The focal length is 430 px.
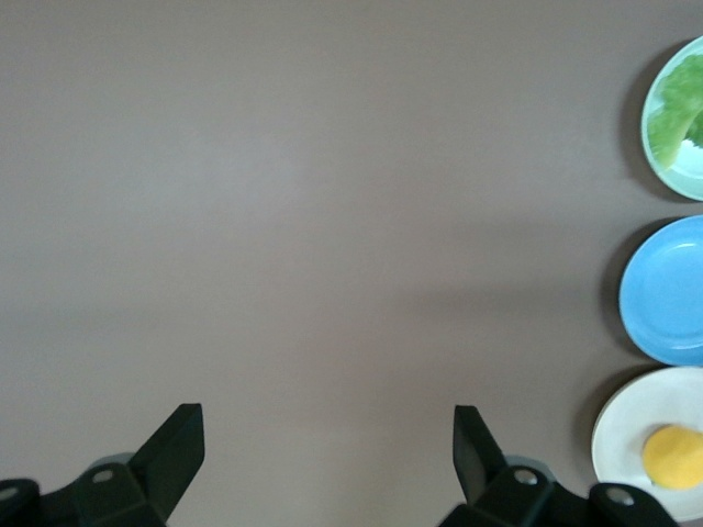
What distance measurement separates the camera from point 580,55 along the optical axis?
0.52 metres

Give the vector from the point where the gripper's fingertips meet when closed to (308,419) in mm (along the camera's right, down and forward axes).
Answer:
(-57, 155, 445)

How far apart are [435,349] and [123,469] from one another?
510 millimetres

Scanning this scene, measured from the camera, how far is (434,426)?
1.983 ft

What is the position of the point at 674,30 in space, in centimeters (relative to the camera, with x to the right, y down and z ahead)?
(38.6, -28.7, 51.1)

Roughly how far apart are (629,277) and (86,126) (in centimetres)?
73.2

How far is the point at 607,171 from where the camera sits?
0.54 meters

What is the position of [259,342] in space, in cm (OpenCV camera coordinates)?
(-13.2, 10.3, 59.2)

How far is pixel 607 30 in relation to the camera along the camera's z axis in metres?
0.51

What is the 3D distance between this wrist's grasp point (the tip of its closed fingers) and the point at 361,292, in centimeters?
41.3

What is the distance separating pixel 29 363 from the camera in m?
0.61

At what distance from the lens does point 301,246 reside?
56.7 cm

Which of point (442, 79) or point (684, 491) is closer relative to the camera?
point (442, 79)

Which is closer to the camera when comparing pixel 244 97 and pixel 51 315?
pixel 244 97

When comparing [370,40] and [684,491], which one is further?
[684,491]

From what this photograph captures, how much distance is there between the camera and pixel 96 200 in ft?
1.86

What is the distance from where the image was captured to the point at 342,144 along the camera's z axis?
54.4 cm

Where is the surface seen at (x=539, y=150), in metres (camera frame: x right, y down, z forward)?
(0.235, -0.149, 0.539)

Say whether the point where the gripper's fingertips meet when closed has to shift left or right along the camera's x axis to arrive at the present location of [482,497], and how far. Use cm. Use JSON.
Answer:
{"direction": "right", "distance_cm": 3.9}

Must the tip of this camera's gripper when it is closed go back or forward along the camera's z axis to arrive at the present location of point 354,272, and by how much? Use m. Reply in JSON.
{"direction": "forward", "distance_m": 0.407}

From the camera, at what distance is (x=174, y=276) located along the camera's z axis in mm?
581

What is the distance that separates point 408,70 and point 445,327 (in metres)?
0.34

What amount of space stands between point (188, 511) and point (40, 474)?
229 millimetres

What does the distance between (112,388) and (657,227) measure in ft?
2.56

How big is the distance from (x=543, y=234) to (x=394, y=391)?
0.958 ft
